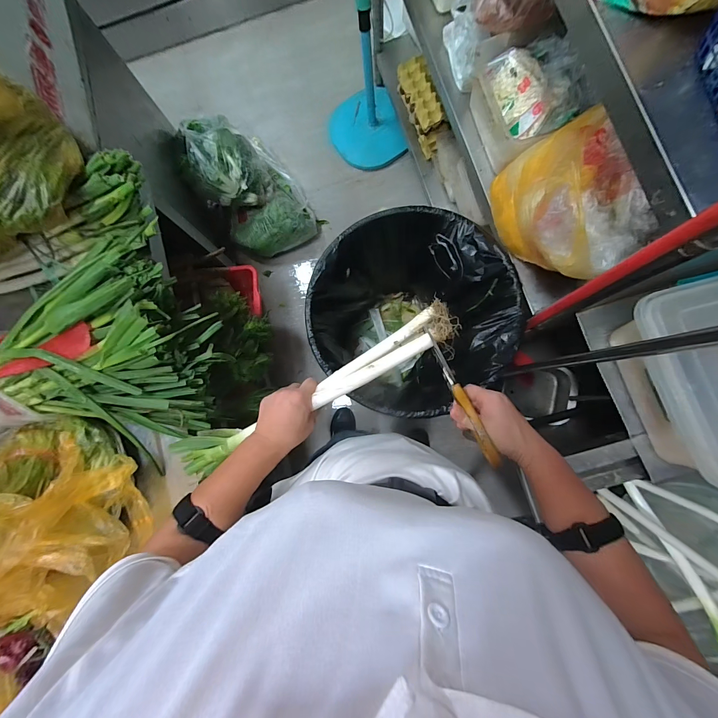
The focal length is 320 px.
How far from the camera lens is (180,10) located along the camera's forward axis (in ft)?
5.416

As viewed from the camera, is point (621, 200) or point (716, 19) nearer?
point (716, 19)

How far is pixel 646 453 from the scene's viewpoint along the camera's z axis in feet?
1.913

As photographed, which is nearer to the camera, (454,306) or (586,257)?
(586,257)

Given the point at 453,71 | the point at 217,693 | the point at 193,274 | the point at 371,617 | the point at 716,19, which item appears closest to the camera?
the point at 217,693

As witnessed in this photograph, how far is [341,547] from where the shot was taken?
20.9 centimetres

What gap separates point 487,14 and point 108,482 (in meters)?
1.309

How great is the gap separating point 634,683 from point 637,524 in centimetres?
68.8

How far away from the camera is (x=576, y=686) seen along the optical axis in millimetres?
158

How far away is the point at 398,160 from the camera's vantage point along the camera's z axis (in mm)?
1588

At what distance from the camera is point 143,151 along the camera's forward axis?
104.0cm

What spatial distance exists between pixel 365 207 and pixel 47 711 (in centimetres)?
172.8

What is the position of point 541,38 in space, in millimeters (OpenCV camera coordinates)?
(443, -777, 774)

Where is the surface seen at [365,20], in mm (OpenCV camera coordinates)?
(24, -1285, 1213)

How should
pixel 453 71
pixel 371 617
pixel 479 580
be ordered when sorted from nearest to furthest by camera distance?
1. pixel 371 617
2. pixel 479 580
3. pixel 453 71

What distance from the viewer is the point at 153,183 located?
1.060 m

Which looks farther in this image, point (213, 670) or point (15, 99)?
point (15, 99)

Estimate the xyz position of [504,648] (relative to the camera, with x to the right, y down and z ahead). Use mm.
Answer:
(76, 152, 167)

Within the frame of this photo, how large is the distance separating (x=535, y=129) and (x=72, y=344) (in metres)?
1.099

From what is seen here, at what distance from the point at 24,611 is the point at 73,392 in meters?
0.342

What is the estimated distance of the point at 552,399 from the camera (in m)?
1.380

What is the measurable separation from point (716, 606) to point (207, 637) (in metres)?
0.992

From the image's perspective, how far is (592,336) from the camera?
632 mm
